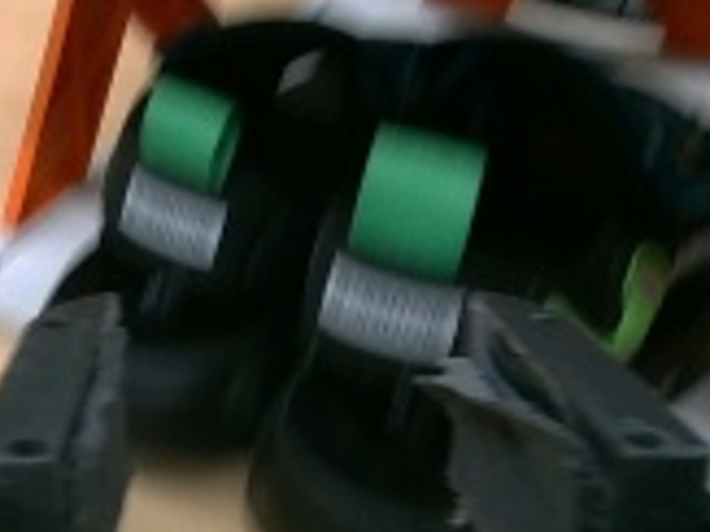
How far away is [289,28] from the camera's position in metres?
0.249

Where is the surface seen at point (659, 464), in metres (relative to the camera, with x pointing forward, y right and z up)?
(0.075, 0.023, -0.015)

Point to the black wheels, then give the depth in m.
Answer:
[385,433], 0.223 m

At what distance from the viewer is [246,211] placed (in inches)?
9.55

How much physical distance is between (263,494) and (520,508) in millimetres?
140

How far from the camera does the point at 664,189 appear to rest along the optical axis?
0.778 feet

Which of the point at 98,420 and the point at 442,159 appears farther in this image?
the point at 442,159

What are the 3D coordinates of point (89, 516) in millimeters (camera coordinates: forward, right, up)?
(74, -21, -20)

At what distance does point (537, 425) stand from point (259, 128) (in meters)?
0.175

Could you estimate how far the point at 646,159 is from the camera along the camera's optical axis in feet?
0.777

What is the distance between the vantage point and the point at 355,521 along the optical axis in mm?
209

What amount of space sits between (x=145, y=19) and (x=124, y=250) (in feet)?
0.374

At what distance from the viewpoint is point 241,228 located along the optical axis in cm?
24.1

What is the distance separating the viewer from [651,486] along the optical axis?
0.075 meters

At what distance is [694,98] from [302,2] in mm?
192

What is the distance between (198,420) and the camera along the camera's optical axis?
0.786 feet

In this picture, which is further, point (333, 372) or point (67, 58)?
point (67, 58)

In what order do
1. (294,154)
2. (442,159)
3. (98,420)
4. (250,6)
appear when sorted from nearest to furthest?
(98,420), (442,159), (294,154), (250,6)
